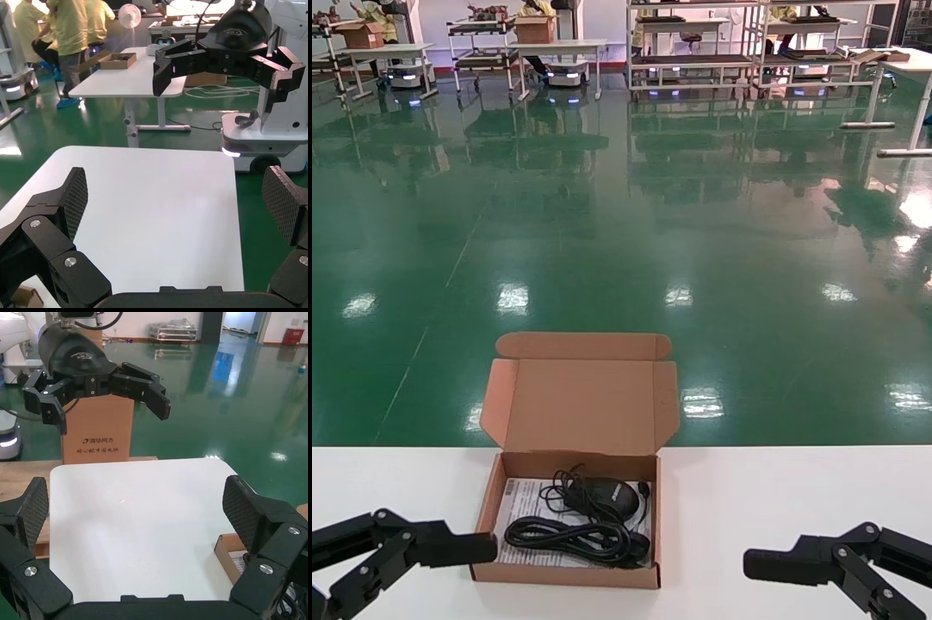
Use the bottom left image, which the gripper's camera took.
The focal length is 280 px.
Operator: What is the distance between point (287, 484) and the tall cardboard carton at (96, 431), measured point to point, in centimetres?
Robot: Around 155.9 cm.
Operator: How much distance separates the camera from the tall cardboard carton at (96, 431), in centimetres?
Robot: Around 157.6 cm.
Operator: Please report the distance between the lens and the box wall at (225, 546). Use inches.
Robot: Around 24.0 in.
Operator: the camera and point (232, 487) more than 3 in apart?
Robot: Yes.
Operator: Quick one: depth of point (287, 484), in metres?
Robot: Around 2.280 m.
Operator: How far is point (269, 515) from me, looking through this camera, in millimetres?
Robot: Around 116 mm.
